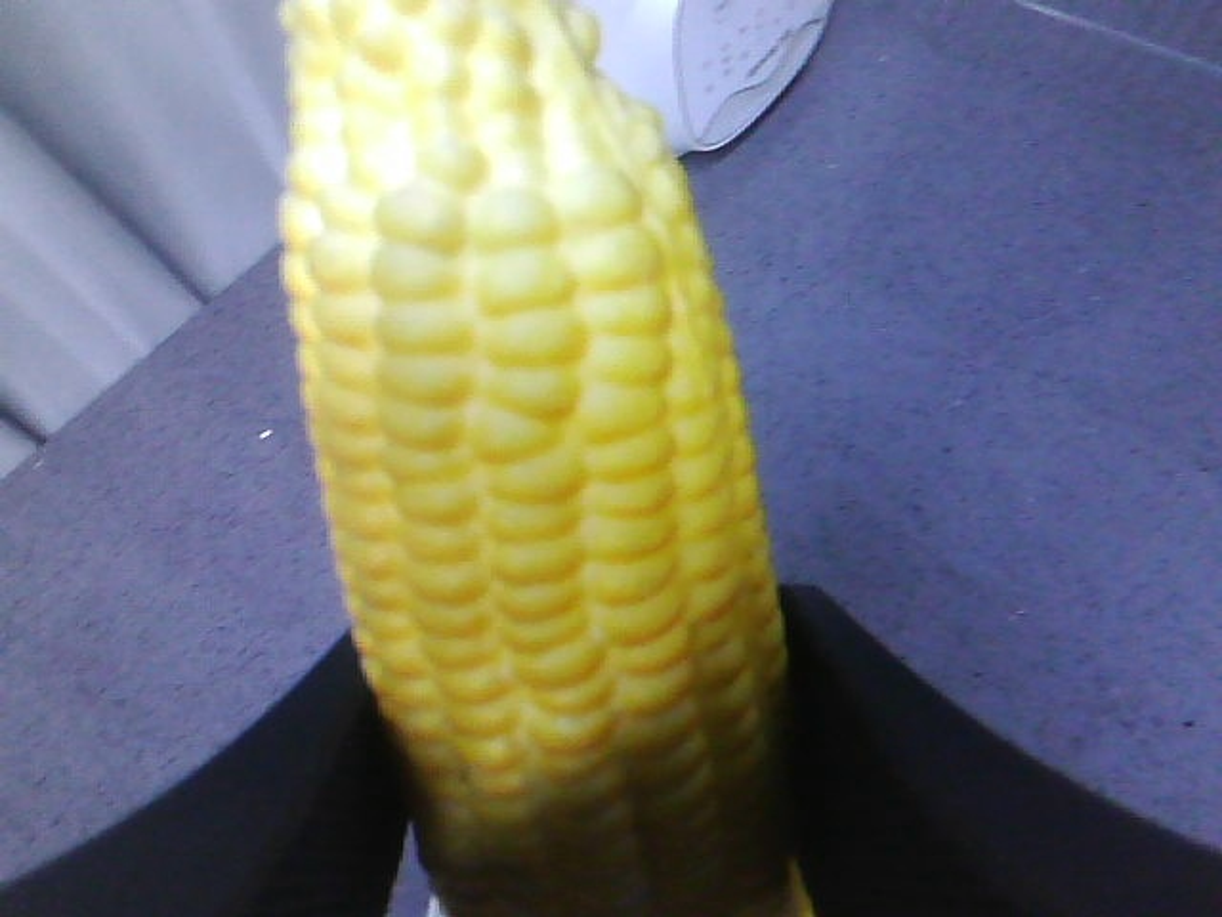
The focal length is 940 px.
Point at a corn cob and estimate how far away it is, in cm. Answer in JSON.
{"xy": [516, 348], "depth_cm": 7.8}
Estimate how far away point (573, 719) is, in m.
0.089
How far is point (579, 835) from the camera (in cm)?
9.4
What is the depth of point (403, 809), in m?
0.101
